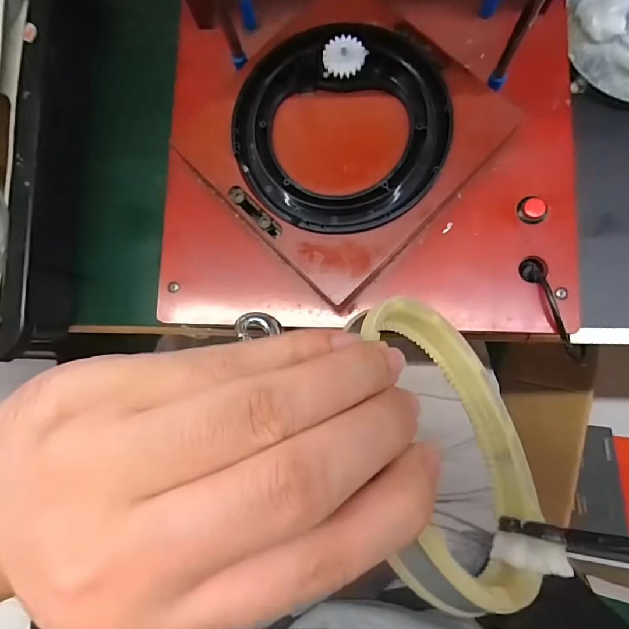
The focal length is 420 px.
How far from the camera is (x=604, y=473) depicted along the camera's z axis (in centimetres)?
79.3

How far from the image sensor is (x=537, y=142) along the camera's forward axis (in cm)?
28.4

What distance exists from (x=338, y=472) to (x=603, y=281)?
32.3cm

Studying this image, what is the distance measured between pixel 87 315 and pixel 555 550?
0.353 meters

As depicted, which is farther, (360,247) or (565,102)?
(565,102)

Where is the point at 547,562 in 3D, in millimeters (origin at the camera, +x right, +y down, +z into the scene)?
(87, 93, 158)

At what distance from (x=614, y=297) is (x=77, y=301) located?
0.427 meters

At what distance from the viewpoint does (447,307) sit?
0.913 ft

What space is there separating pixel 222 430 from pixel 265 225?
18.8cm

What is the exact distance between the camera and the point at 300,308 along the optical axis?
11.28 inches

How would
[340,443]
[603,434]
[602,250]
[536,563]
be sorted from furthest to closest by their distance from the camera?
[603,434] → [602,250] → [536,563] → [340,443]

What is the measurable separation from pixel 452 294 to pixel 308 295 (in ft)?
0.313

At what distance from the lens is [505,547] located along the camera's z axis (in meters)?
0.169

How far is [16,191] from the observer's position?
0.293 metres

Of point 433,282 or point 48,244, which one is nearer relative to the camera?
point 433,282

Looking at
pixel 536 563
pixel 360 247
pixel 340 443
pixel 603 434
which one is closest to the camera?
pixel 340 443

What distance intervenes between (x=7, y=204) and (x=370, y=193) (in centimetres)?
24.7

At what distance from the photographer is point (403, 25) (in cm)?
27.3

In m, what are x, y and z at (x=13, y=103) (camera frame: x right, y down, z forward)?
(-0.212, -0.149, 0.299)

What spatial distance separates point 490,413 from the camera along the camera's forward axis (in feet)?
0.729

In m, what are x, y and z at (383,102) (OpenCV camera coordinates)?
(0.043, -0.132, 0.263)

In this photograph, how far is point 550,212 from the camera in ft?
0.910

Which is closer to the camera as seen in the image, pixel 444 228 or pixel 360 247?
pixel 360 247
